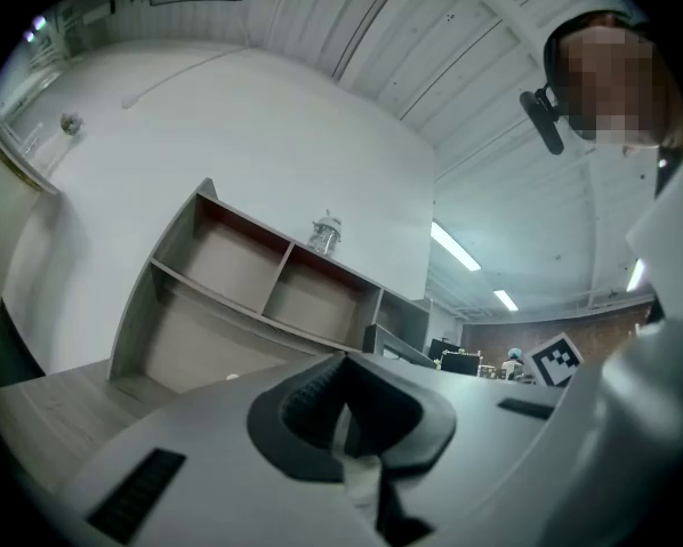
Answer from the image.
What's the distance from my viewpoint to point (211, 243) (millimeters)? 452 mm
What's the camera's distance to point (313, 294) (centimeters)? 57 cm
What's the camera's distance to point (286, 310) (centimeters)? 52 cm
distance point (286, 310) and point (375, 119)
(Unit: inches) 54 in
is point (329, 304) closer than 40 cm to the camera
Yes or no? No
